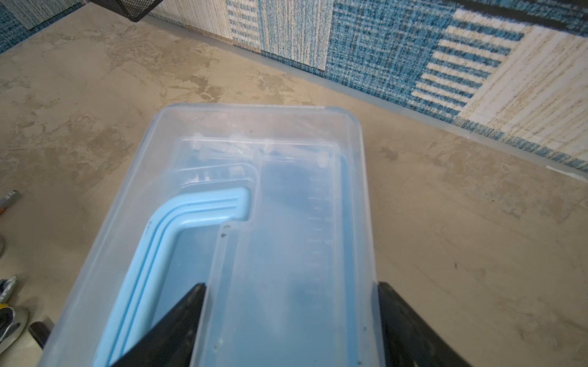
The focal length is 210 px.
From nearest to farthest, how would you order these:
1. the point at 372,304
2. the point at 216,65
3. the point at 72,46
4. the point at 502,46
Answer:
the point at 372,304, the point at 502,46, the point at 216,65, the point at 72,46

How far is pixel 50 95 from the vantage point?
34.5cm

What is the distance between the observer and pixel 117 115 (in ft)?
1.041

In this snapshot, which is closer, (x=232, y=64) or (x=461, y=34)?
(x=461, y=34)

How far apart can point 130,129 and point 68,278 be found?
0.187 metres

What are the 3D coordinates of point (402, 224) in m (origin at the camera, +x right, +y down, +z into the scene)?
(0.122, 0.044, 0.225)

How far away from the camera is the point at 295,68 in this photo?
14.57 inches

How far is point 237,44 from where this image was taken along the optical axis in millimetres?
410

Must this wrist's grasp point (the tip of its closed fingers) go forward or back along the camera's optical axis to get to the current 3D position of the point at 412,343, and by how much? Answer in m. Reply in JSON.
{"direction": "back", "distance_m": 0.028}

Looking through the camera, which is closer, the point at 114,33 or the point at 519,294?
the point at 519,294

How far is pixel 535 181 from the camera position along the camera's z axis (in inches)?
9.46

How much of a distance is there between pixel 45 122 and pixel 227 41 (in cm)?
32.2

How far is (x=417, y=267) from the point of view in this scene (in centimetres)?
20.6

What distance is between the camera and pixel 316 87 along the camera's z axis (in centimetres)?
32.3

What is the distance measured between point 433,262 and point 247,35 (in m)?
0.433

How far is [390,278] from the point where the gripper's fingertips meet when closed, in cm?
15.1

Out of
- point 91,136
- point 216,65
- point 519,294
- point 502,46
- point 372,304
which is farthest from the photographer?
point 216,65

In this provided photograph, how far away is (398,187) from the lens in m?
0.244

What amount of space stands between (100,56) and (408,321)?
57.5cm

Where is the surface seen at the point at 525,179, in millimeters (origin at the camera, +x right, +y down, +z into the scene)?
(274, -2, 242)

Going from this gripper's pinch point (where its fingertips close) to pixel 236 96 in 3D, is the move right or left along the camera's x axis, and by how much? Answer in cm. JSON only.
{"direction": "left", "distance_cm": 8.4}

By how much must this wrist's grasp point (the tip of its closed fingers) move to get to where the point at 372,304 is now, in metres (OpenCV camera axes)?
(0.046, 0.013, 0.020)

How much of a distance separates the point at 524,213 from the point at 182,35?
1.927 ft

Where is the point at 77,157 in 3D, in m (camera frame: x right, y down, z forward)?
(-0.295, -0.030, 0.285)

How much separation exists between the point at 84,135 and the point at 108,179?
9.8 cm

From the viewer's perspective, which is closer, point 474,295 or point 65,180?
point 474,295

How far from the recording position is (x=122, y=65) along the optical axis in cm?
37.2
